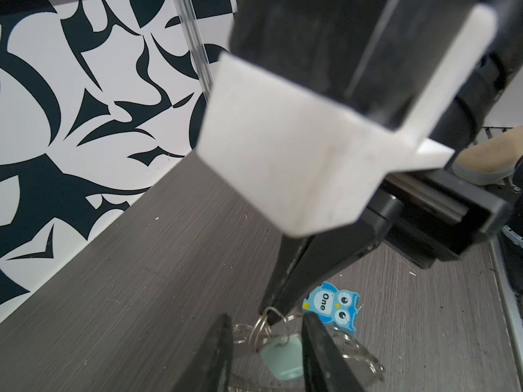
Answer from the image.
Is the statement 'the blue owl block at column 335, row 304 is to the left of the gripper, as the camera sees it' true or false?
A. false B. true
A.
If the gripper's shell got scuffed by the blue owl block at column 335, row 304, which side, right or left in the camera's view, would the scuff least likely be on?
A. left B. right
A.
